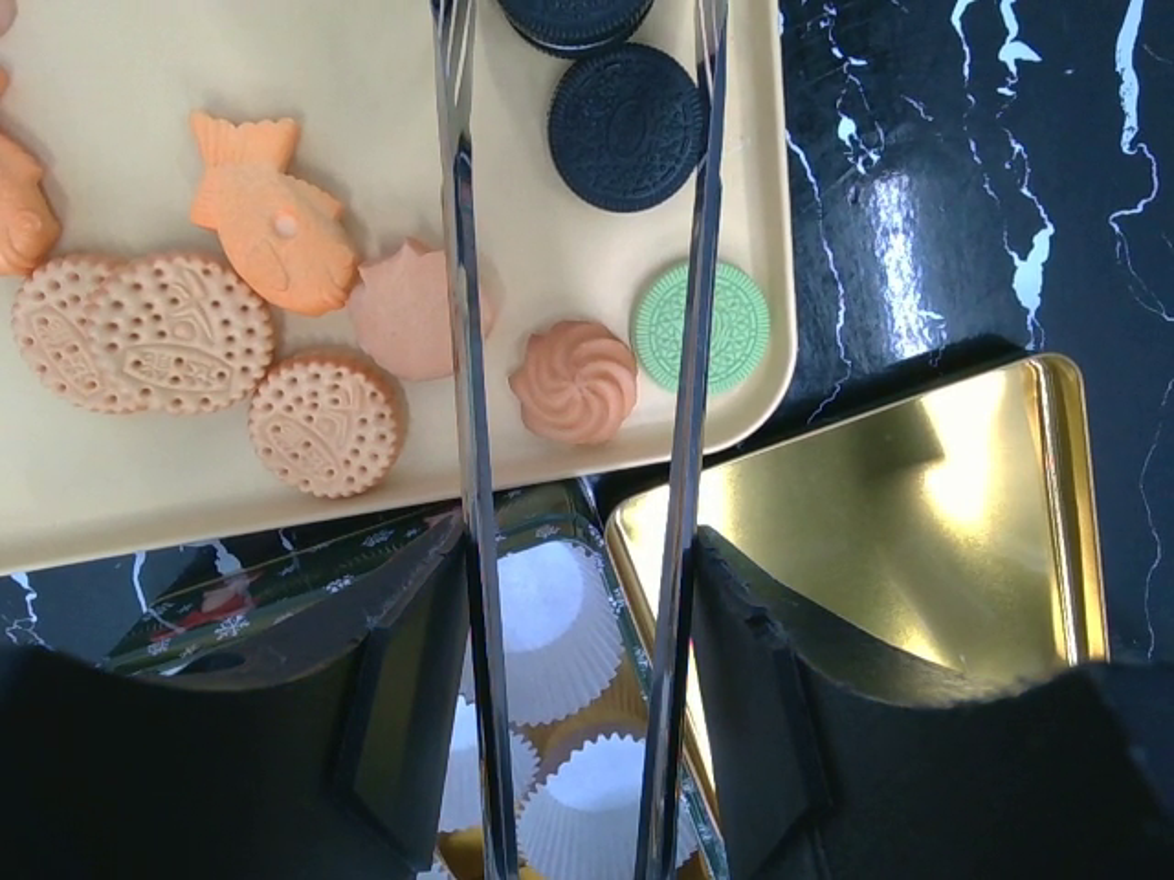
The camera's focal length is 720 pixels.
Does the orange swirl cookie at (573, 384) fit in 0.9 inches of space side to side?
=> No
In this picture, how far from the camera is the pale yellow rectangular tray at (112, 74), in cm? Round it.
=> 20 centimetres
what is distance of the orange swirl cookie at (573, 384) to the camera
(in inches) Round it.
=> 9 inches
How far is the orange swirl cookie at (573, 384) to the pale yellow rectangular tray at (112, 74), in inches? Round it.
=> 6 inches
